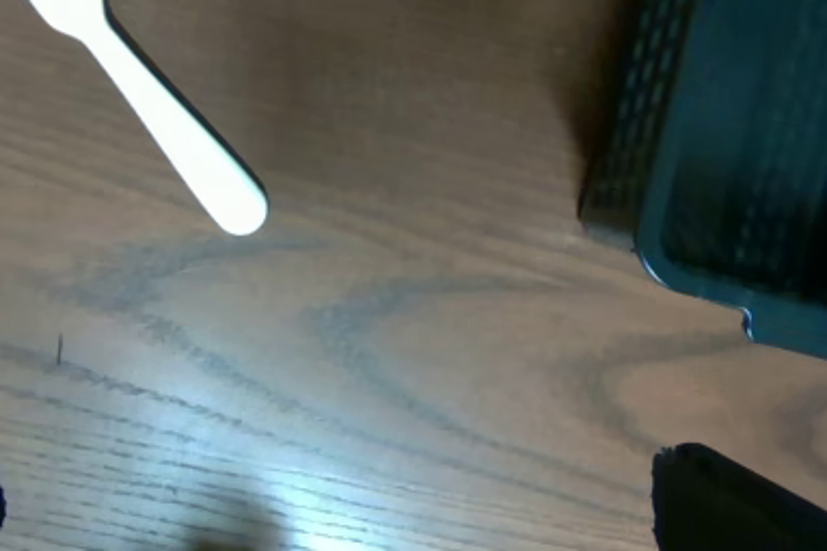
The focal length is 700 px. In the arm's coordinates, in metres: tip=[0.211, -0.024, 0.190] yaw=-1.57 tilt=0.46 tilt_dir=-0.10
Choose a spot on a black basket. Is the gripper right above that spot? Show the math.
Black basket: pixel (797, 176)
Where the gripper would land: (290, 312)
Error right in the image ~ 0.216 m
Error up in the image ~ 0.060 m
Image right, in the arm's axes = (cos(yaw), sin(yaw)) = (cos(-1.57), sin(-1.57)) = (0.001, -1.000)
Image up, in the arm's axes = (-sin(yaw), cos(yaw)) = (1.000, 0.001)
Move = error right * image right + error up * image up = 0.216 * (0.001, -1.000) + 0.060 * (1.000, 0.001) = (0.060, -0.216) m
New position = tip + move = (0.211, -0.024) + (0.060, -0.216) = (0.271, -0.240) m
Length of the move = sqrt(0.060**2 + (-0.216)**2) = 0.224 m
Lined up (within 0.02 m)? 0.224 >= 0.02, so no
